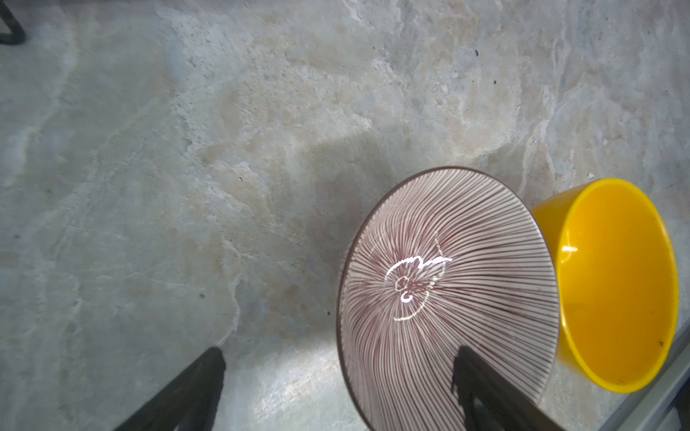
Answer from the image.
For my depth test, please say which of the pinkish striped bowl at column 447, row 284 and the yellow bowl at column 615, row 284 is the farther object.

the yellow bowl

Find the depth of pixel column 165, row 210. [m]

0.124 m

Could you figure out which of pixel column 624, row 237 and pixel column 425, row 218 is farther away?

pixel column 624, row 237

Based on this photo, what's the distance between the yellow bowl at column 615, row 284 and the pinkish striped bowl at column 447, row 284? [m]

0.128 m

